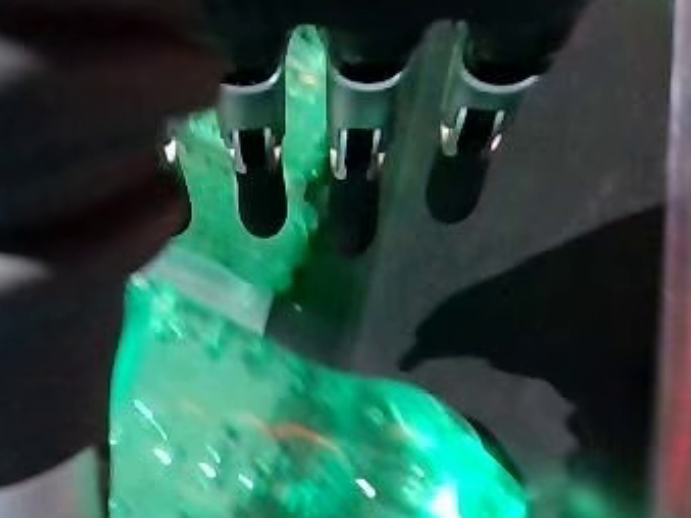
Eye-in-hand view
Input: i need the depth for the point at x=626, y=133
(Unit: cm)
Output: 21.5 centimeters
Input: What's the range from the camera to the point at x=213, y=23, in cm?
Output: 8.1 centimeters
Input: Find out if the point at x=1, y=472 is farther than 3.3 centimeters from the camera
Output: yes
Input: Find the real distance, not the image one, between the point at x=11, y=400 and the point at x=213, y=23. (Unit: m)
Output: 0.050 meters
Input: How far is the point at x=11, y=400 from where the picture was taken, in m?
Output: 0.056 meters
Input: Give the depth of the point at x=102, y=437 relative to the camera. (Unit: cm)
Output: 7.0 centimeters
